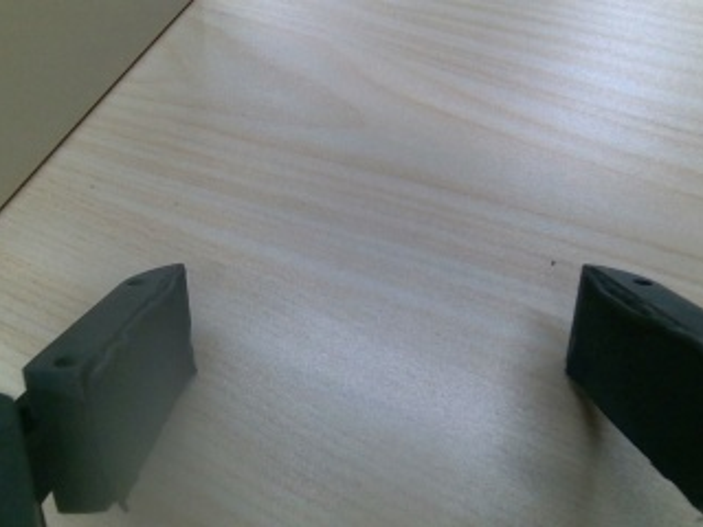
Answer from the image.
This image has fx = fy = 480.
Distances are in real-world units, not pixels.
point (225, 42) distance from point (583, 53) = 115 mm
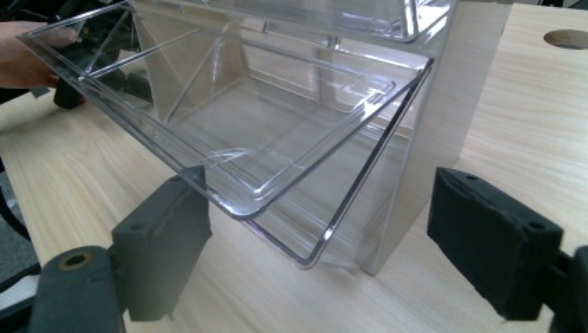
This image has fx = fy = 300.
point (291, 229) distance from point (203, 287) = 70 mm
